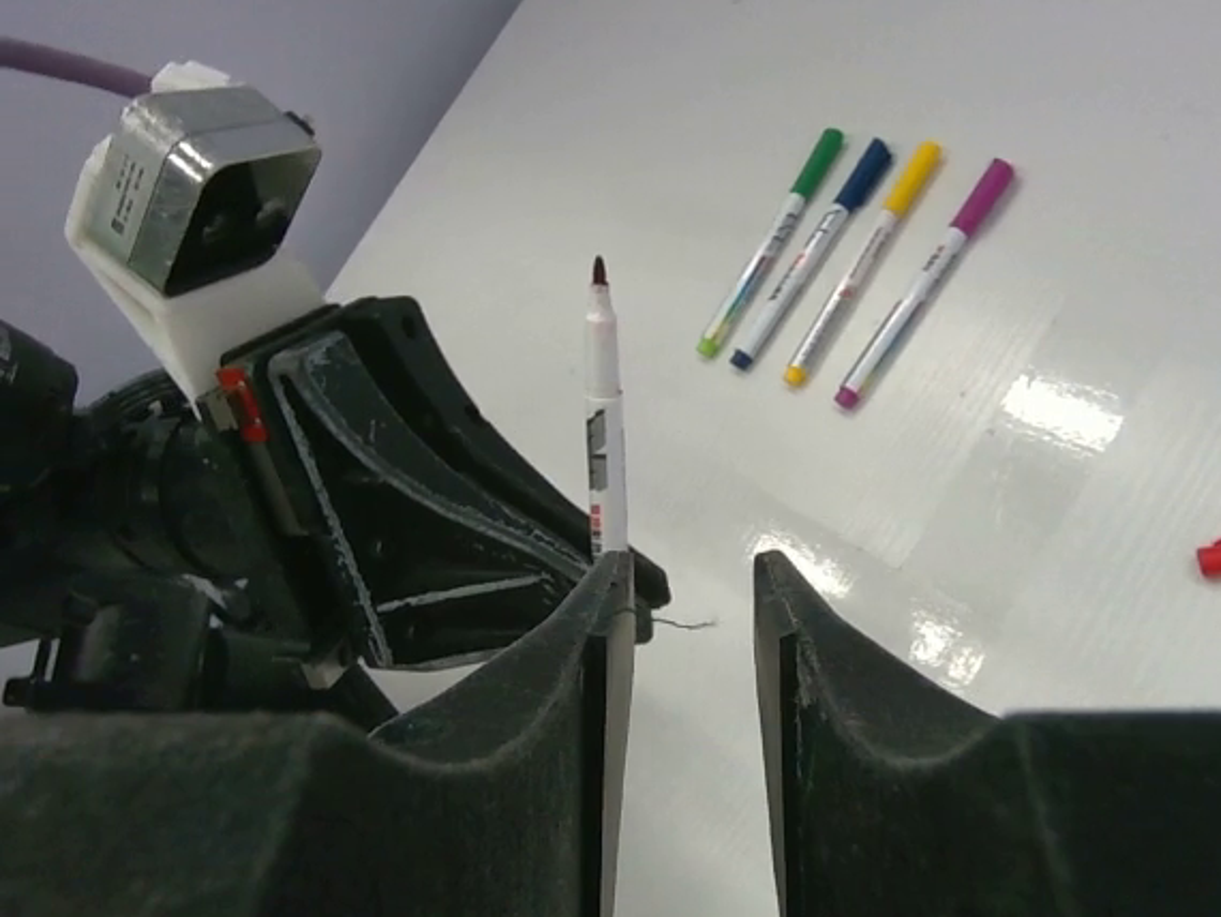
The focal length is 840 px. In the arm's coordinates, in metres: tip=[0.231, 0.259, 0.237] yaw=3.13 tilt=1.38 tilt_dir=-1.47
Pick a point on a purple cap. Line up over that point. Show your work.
Purple cap: at (997, 176)
Spot straight below the gripper: (983, 738)
Gap right in the image ~ 0.049 m
Gap up in the image ~ 0.250 m
Image right, in the arm's axes = (cos(yaw), sin(yaw)) = (cos(3.13), sin(3.13)) = (-1.000, 0.012)
Image up, in the arm's axes = (-sin(yaw), cos(yaw)) = (-0.012, -1.000)
Move = gap right * image right + gap up * image up = 0.049 * (-1.000, 0.012) + 0.250 * (-0.012, -1.000) = (-0.052, -0.249) m
New position = tip + move = (0.231, 0.259) + (-0.052, -0.249) = (0.179, 0.010) m
Length of the move = sqrt((-0.052)**2 + (-0.249)**2) = 0.254 m
Lined up to begin with (within 0.02 m)? 0.254 >= 0.02, so no
